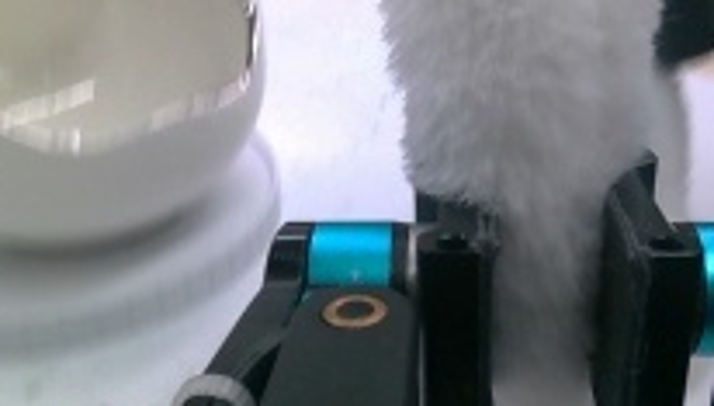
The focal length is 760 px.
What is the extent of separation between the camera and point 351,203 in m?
0.34

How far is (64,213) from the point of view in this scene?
24.8cm

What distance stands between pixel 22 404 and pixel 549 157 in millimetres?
203

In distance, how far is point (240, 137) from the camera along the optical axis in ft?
0.91

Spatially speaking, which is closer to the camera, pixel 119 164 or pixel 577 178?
pixel 577 178

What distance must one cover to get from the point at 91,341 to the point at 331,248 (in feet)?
0.63

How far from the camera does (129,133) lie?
0.24 meters

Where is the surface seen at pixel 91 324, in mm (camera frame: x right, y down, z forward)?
(-85, 39, 259)

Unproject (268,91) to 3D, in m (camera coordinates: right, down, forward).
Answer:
(-0.049, -0.063, 0.439)

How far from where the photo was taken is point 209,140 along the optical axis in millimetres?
259

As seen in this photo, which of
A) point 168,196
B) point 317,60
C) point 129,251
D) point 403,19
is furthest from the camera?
point 317,60

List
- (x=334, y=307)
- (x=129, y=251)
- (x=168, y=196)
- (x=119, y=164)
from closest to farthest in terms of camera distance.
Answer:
(x=334, y=307)
(x=119, y=164)
(x=168, y=196)
(x=129, y=251)

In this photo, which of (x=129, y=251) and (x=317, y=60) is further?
(x=317, y=60)

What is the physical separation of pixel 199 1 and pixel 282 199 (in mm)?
90

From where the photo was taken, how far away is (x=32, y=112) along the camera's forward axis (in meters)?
0.32

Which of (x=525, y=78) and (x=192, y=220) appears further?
(x=192, y=220)

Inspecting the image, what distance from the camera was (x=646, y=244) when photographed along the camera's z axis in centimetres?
8.0

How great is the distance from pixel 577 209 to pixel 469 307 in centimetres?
2.0

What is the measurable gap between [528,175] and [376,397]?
4.1cm

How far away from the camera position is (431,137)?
0.10m

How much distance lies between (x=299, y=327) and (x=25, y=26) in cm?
28.1

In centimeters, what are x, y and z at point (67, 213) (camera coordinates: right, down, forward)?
(-8.9, 0.3, 24.8)

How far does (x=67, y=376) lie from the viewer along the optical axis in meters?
0.25
